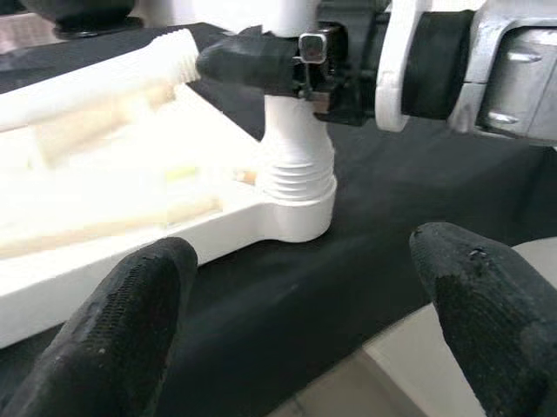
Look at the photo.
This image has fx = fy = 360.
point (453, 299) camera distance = 7.8 centimeters
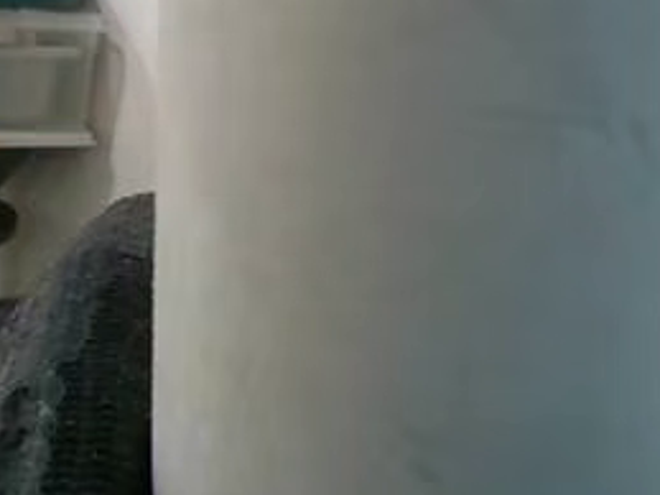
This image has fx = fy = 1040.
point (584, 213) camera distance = 5.7 centimeters
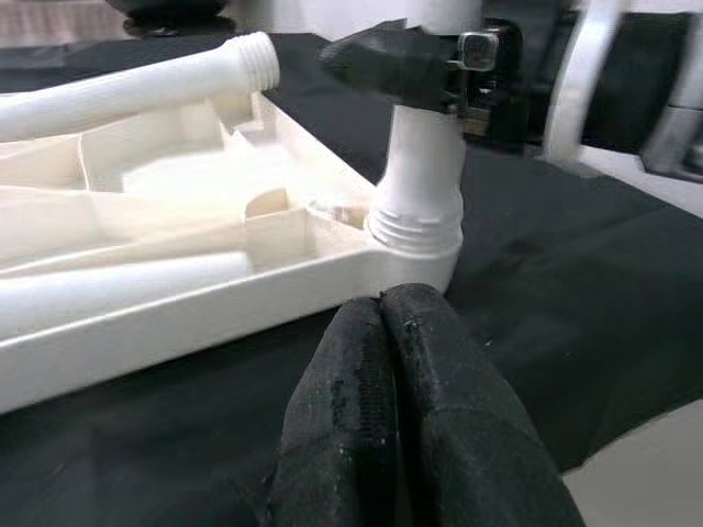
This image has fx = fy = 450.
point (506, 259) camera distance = 31.8 centimeters
